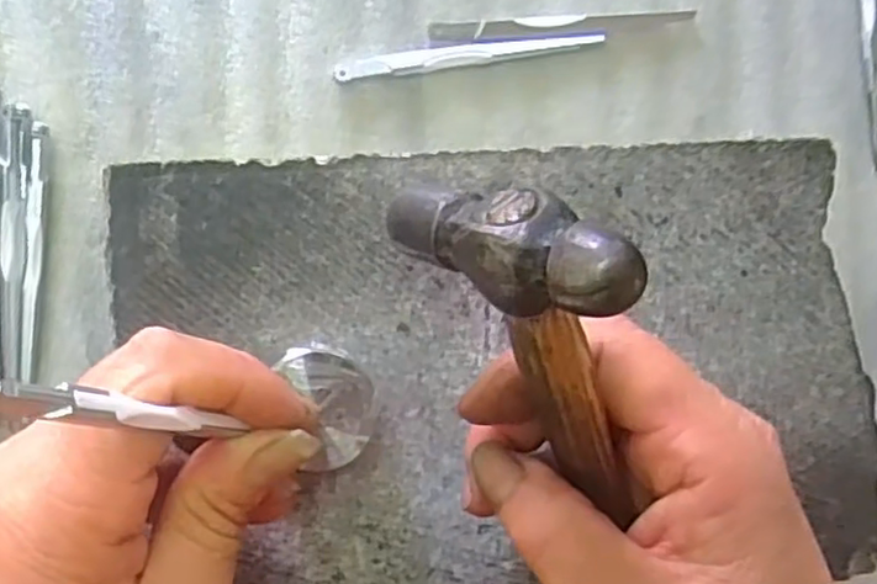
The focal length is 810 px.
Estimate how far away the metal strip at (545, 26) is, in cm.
30.7
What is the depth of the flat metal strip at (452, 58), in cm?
30.2
